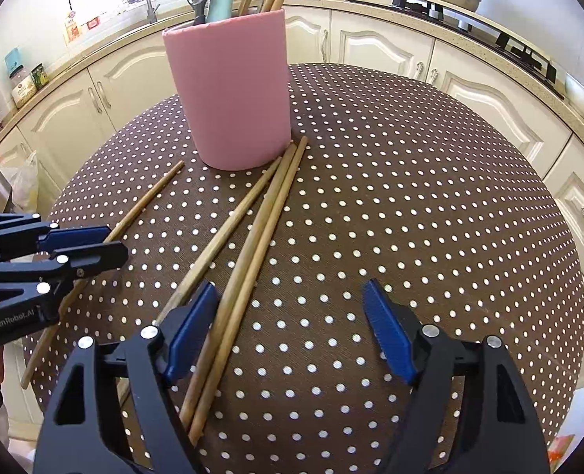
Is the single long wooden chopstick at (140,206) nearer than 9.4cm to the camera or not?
Nope.
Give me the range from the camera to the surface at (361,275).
13cm.
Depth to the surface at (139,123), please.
23cm.
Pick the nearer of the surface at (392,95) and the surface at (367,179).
The surface at (367,179).
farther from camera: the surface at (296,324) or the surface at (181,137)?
The surface at (181,137).
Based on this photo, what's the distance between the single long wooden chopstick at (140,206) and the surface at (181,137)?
9cm.
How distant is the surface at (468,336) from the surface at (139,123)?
36cm.
